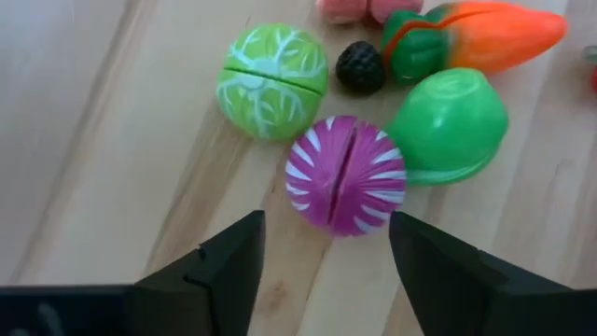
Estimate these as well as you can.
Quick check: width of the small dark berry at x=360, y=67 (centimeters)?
Something like 2.4 cm.

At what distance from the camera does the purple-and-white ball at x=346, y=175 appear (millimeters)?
122 mm, roughly.

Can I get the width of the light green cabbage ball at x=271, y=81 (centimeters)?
Probably around 4.4 cm.

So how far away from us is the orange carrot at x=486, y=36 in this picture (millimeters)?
About 141 mm.

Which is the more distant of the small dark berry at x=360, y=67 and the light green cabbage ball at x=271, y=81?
The small dark berry sits farther back.

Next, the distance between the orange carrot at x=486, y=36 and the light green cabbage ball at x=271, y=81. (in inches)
~4.1 in

